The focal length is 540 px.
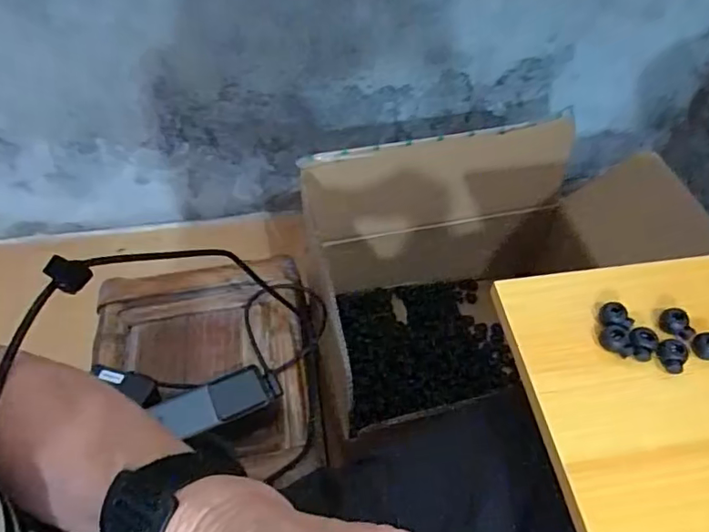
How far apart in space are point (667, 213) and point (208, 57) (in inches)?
29.18

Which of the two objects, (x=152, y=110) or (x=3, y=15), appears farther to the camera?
(x=152, y=110)

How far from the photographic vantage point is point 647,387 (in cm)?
33.2

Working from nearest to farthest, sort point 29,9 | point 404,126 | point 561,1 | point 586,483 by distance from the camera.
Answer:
point 586,483
point 29,9
point 561,1
point 404,126

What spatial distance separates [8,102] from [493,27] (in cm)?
76.6

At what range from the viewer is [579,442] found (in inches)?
12.35

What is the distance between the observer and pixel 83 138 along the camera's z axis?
0.893 meters

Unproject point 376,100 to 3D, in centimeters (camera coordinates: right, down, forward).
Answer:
(3.8, -28.4, 92.2)

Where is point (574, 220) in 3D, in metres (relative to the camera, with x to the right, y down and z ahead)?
(0.358, -0.073, 0.864)

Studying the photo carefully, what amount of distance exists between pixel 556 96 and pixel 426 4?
0.303 metres

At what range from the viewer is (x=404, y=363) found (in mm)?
844

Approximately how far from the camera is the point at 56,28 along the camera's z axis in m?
0.771

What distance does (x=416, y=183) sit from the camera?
753 millimetres

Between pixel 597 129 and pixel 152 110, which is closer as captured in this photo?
pixel 152 110

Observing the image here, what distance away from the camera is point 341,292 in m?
0.920

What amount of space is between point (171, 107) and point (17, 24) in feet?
0.744

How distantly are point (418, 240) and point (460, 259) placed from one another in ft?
0.357

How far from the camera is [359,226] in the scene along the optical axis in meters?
0.798

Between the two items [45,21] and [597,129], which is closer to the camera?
[45,21]

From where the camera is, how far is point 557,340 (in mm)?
355

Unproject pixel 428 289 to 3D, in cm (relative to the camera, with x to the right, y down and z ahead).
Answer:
(13.2, 4.1, 95.3)

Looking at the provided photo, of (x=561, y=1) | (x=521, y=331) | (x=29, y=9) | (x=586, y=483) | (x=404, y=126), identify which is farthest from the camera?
(x=404, y=126)

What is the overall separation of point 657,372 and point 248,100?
745mm
